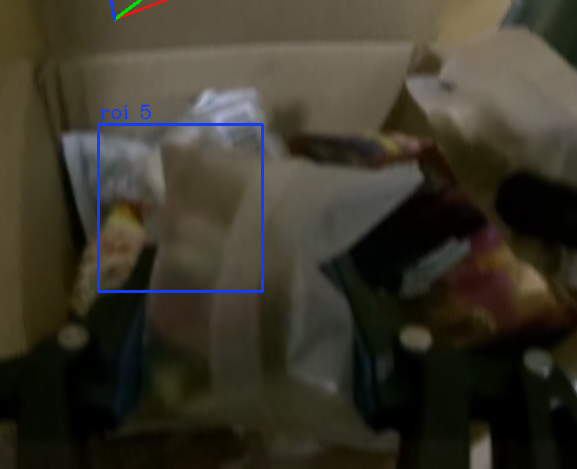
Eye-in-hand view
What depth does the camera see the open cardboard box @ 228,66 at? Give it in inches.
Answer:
9 inches
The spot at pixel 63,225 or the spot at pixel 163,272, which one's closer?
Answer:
the spot at pixel 163,272
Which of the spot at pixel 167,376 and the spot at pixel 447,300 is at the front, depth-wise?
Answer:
the spot at pixel 167,376
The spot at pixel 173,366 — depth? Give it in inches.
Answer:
3 inches
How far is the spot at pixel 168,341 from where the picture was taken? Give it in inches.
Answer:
3 inches
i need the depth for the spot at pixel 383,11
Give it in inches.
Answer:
10 inches
